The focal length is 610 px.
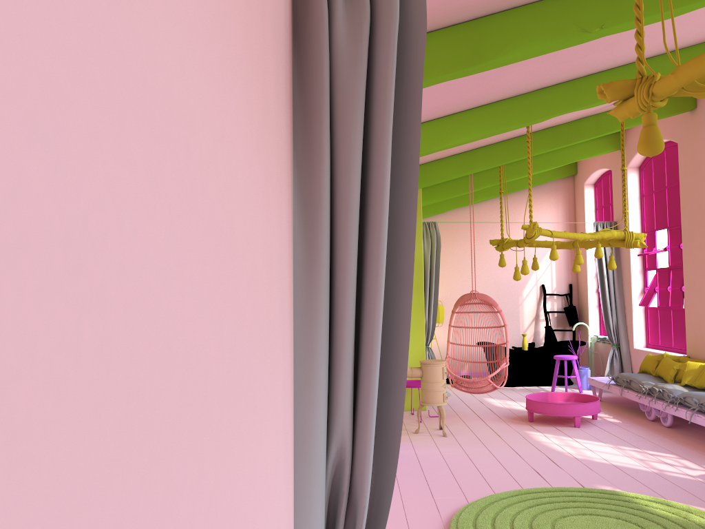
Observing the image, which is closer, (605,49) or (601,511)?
(601,511)

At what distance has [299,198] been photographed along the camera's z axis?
1.74 metres

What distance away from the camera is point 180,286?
58cm

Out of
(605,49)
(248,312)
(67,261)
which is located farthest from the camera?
(605,49)

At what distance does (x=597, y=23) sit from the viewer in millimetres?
3521

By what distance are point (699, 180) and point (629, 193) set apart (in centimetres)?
199

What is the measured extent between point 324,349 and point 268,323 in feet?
1.66

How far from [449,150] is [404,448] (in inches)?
135

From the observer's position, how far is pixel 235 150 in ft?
2.89

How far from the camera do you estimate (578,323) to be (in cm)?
1079

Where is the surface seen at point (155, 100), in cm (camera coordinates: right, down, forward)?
(-17, -15, 52)

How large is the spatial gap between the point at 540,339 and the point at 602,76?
275 inches

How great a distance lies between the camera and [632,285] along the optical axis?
9.49 metres

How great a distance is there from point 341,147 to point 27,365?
1479 millimetres

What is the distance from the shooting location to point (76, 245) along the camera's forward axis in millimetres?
366

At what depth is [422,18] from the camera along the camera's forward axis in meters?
1.79

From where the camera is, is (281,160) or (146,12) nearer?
(146,12)

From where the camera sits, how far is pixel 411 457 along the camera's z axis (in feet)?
19.7

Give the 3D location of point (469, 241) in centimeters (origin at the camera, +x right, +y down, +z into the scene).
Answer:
(225, -58, 1177)

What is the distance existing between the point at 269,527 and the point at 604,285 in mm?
9623

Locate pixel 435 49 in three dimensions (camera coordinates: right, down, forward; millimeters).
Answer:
(478, -1279, 3515)

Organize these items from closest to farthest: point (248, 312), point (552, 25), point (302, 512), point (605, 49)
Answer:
point (248, 312)
point (302, 512)
point (552, 25)
point (605, 49)

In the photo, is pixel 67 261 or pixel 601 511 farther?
pixel 601 511
